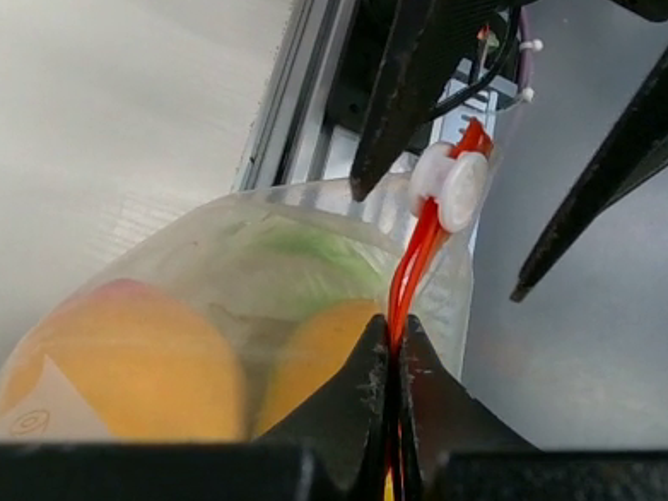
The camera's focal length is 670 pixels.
Prompt: If I'm looking through this camera, how far away is the surface at 178,113? I need it in cm.
Response: 39.0 cm.

Prompt: What is the depth value of the surface at 503,399? I need it in cm.
Response: 40.9 cm.

Prompt: Which is at less depth: the surface at 624,419 or the surface at 648,105?
Response: The surface at 648,105.

